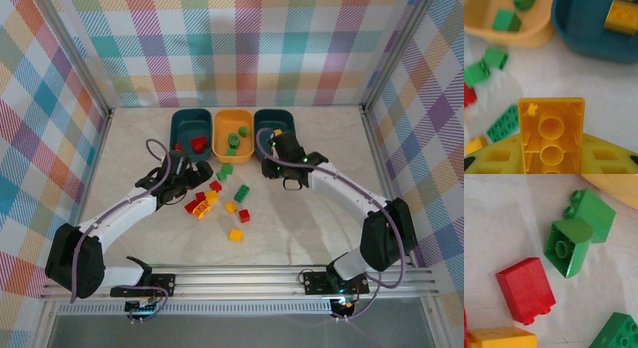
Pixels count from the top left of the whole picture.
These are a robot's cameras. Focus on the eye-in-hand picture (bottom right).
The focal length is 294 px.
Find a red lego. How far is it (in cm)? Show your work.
Position in the image: (526, 290)
Opposite edges: (516, 263), (537, 315)
Size in pixels = sqrt((537 - 516)**2 + (315 - 263)**2) = 56 px
Real size ~ 4.0 cm
Depth = focal length * real size / size in pixels = 294 * 4.0 / 56 = 21.0 cm
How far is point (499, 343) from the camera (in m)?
0.179
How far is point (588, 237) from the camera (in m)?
0.211
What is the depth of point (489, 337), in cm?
18.1
